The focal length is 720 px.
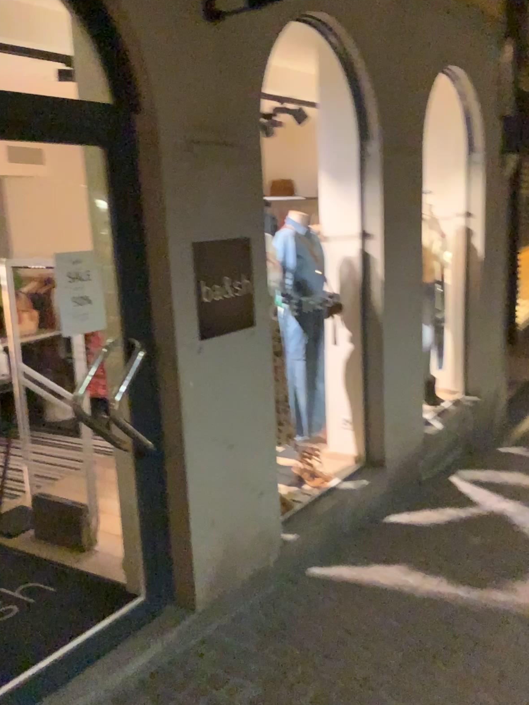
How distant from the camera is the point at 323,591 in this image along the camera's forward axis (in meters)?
3.48

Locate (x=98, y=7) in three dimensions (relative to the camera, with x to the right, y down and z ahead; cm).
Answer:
(-58, -120, 253)

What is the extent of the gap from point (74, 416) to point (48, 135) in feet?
5.18

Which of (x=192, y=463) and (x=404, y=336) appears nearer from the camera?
(x=192, y=463)

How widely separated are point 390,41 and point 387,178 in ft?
2.57

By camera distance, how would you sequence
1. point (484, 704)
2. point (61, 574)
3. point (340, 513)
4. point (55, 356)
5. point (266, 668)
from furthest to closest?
point (340, 513) → point (55, 356) → point (61, 574) → point (266, 668) → point (484, 704)

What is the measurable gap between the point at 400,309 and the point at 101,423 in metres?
2.17

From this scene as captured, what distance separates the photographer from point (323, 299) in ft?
13.8

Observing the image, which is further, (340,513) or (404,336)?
(404,336)

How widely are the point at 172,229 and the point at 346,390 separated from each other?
2176mm

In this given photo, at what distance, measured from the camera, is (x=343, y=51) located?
13.0 feet

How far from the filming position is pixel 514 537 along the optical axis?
412 cm

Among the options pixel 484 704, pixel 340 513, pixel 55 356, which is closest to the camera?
pixel 484 704

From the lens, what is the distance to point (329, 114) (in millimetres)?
4348

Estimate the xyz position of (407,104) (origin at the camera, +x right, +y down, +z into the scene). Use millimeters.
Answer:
(885, -1536, 4446)

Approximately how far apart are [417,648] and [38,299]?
97.4 inches

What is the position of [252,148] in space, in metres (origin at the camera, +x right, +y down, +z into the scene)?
(-0.05, -0.89, 3.13)

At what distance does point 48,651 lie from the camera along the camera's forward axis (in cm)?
280

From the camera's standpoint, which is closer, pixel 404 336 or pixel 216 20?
pixel 216 20

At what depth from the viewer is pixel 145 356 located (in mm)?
2885

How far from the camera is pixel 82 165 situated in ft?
8.72

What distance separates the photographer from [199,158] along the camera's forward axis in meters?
2.88

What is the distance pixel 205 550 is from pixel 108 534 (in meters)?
0.83
